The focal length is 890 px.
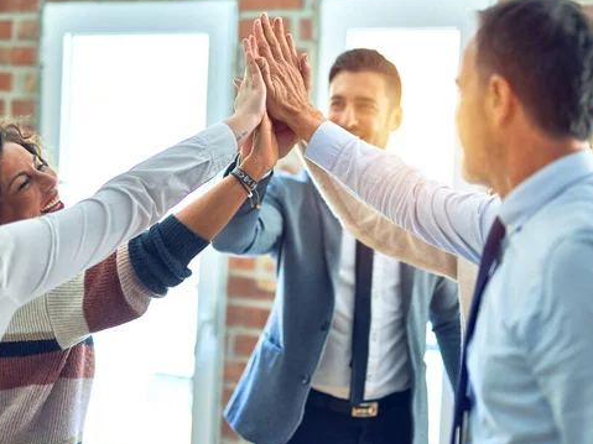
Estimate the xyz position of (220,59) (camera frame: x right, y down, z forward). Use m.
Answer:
(-0.21, -0.46, 2.51)

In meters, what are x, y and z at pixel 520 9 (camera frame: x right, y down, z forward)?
(0.27, -0.25, 1.06)

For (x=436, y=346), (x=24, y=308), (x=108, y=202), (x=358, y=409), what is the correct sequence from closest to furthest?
1. (x=108, y=202)
2. (x=24, y=308)
3. (x=358, y=409)
4. (x=436, y=346)

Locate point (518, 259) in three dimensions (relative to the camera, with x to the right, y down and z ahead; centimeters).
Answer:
(25, 4, 101)

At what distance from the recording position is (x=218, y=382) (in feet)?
8.36

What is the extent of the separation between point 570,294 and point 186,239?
0.78 meters

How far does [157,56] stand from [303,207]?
2.59 ft

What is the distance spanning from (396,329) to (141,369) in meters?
0.93

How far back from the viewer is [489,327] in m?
1.03

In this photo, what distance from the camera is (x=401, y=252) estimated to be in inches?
69.3

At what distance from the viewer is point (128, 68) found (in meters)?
2.69

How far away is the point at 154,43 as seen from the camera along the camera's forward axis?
2.65 meters

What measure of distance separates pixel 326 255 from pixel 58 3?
1.22 m

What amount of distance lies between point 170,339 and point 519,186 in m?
1.78

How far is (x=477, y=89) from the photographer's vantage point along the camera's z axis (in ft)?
3.66

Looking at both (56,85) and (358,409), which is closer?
(358,409)

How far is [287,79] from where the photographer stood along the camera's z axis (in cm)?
169

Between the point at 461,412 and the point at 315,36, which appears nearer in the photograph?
the point at 461,412

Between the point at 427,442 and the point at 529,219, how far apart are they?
1218 mm

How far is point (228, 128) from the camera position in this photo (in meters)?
1.47

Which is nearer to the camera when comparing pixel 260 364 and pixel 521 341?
pixel 521 341

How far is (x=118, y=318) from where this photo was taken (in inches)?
59.3

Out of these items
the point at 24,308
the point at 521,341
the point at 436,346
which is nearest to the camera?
the point at 521,341
